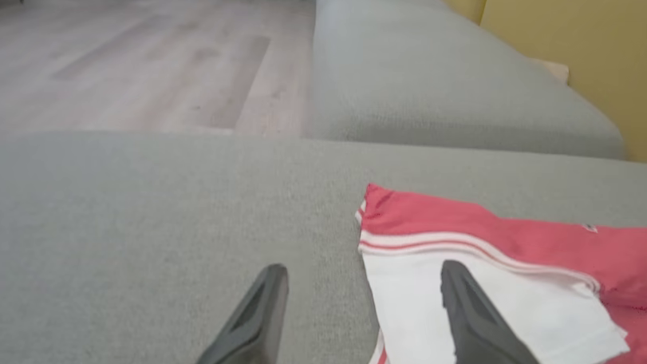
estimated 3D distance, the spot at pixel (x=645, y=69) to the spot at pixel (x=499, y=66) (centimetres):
27.2
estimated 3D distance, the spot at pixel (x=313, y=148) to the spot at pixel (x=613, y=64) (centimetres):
75.5
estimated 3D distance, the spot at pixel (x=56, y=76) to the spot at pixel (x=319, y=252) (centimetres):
170.0
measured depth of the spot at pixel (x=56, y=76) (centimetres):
158.6
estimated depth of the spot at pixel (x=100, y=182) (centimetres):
34.3
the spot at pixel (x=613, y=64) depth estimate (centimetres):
79.5
